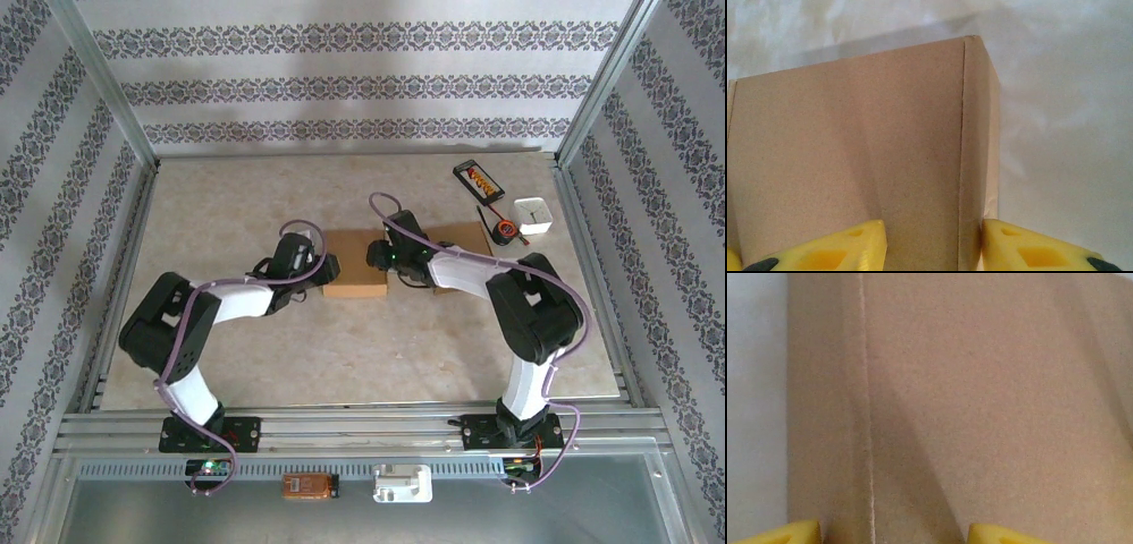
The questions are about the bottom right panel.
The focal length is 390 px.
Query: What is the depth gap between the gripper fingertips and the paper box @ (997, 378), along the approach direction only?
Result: about 3.4 cm
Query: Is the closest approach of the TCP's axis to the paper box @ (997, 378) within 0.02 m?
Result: no
